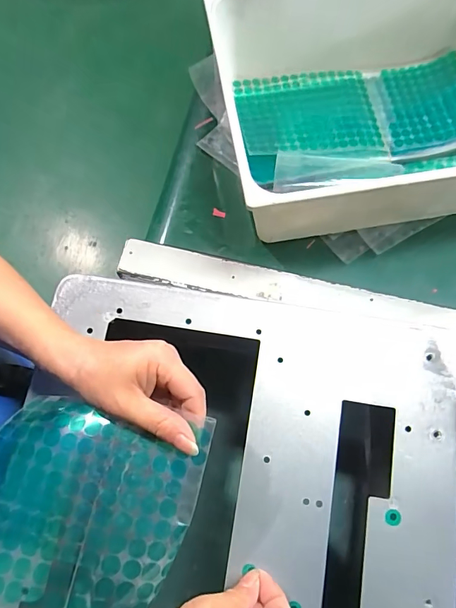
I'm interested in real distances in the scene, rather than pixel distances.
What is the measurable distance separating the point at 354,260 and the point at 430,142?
0.18m

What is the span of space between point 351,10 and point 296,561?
0.60 metres

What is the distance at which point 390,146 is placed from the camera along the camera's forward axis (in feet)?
1.74

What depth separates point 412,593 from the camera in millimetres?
265

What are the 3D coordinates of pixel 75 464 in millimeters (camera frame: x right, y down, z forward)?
(-99, 107, 251)

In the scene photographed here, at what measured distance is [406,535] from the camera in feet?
0.92

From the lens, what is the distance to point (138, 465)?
254 mm

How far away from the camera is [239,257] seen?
49.4 cm

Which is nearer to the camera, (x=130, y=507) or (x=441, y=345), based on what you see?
(x=130, y=507)

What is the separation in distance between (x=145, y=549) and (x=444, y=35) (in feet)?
2.20

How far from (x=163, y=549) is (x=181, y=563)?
15.1 centimetres

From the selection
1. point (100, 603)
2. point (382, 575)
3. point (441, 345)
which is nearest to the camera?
point (100, 603)

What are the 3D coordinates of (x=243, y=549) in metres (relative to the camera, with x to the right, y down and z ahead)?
(0.012, 0.184, 0.277)

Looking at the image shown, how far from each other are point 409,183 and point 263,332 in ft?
0.69

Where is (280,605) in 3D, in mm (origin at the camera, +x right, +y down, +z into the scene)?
(36, 204, 245)

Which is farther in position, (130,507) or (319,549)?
(319,549)

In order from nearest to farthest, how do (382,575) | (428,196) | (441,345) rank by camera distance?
1. (382,575)
2. (441,345)
3. (428,196)

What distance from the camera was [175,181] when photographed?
531 mm

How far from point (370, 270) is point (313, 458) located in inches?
10.49

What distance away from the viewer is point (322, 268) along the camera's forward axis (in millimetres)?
485

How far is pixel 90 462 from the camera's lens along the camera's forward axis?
9.85 inches

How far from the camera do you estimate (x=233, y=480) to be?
41.6 centimetres
